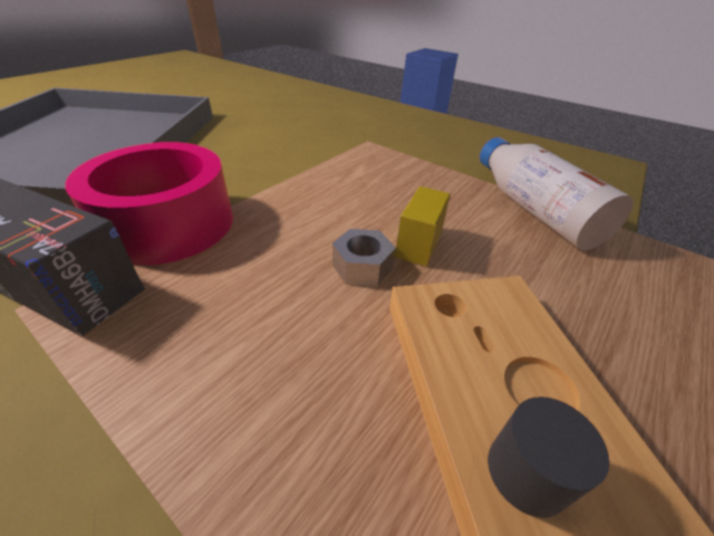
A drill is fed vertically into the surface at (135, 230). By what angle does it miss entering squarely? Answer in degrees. 90
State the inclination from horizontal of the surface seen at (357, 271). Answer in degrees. 90
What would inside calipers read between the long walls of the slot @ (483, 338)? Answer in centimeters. 0.7
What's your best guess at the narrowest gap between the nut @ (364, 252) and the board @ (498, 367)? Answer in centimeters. 2.1
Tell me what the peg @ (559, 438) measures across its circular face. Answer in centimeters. 3.1
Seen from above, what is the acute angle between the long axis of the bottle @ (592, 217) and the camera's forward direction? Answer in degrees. 23
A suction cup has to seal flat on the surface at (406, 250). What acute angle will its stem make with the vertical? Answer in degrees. 90
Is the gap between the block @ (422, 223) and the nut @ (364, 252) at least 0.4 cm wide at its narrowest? Yes.
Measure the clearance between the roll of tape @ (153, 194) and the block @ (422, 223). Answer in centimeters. 13.5
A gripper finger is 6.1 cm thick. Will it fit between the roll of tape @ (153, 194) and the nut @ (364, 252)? Yes.
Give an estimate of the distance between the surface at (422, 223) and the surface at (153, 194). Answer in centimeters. 17.9
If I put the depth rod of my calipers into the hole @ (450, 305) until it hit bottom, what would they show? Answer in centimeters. 1.2
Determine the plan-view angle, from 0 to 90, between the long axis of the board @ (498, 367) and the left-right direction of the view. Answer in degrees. 81
